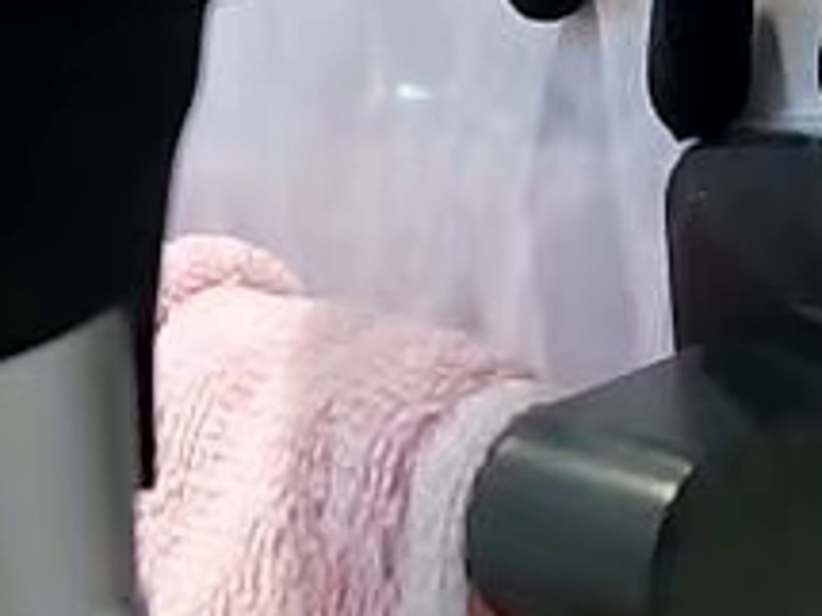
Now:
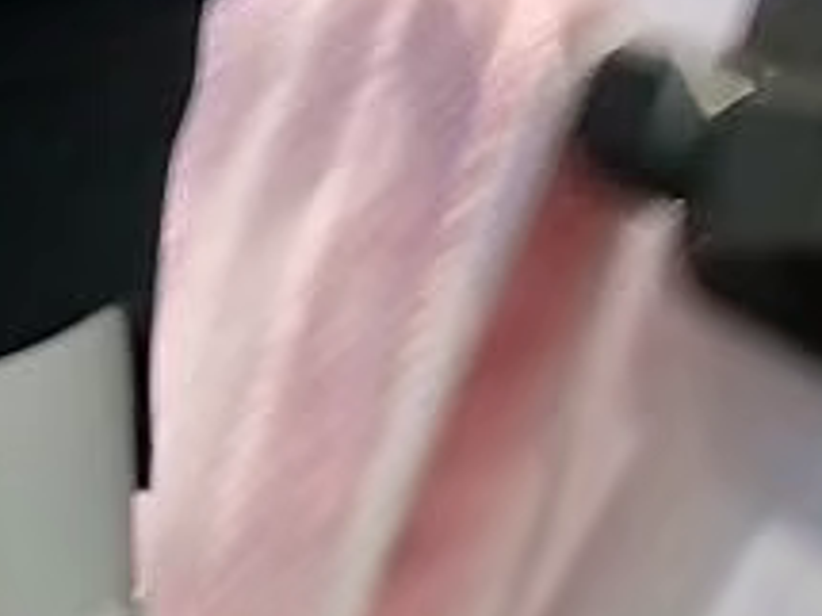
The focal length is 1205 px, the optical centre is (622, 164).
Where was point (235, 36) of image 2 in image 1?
hidden
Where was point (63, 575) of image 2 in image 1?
on the gripper
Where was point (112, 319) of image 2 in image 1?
on the gripper
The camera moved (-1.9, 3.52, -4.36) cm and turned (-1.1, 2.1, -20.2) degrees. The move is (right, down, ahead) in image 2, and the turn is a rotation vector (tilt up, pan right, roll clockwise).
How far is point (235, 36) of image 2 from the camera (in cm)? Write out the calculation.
Match in image 1: hidden, so can't triangulate
Depth ≈ 23.9 cm
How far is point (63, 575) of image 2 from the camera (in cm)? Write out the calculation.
Match in image 1: it moves with the camera, so can't triangulate
Depth ≈ 7.1 cm
